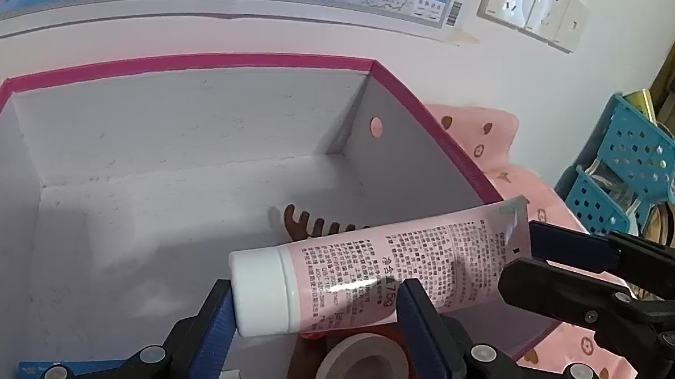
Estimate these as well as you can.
- If the camera's far clipping plane were pulled steadily inward, which of the pink tube or the brown comb would get clipped first?
= the brown comb
- If a point cloud filter discards everything beyond a cutoff distance, which of the brown comb or the pink tube could survive while the other is cut?
= the pink tube
